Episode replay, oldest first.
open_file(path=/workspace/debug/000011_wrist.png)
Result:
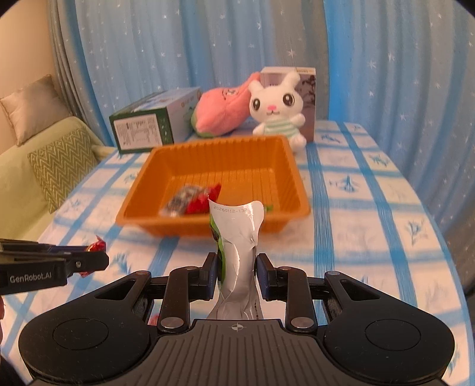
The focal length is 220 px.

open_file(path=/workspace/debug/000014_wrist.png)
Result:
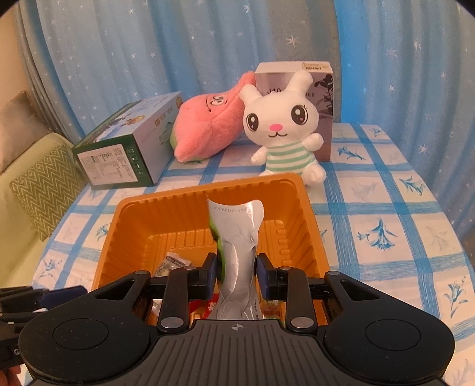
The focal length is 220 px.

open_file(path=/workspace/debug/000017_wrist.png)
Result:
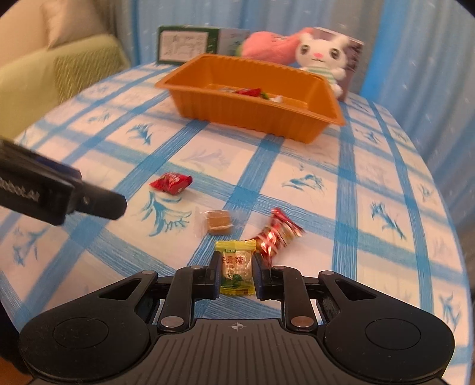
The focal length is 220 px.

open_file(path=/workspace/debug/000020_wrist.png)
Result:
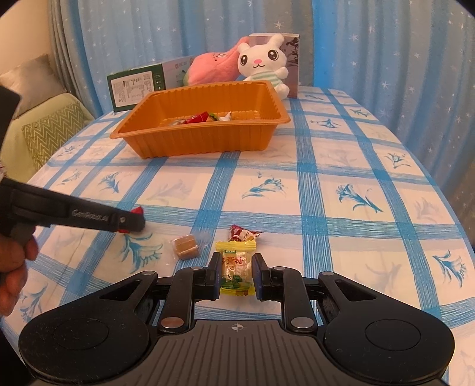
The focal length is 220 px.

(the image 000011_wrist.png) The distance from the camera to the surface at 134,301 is 2.5 inches.
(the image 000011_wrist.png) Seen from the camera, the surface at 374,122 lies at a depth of 23.8 inches.
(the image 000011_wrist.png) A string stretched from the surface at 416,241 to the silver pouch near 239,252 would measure 12.7 inches.
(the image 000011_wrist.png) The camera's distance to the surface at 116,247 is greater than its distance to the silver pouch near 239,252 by 7.9 inches.
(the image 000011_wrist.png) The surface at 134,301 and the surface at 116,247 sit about 12.5 inches from each other.
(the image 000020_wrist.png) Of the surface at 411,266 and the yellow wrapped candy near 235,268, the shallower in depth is the yellow wrapped candy near 235,268.
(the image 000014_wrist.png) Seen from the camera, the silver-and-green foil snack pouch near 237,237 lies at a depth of 5.3 inches.
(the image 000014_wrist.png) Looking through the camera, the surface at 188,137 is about 15.6 inches away.
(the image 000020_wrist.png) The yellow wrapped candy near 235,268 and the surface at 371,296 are 3.3 inches apart.
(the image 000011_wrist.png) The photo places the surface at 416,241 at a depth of 10.6 inches.
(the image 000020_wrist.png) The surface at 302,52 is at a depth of 23.9 inches.
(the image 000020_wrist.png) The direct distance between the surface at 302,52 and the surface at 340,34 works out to 6.3 inches.
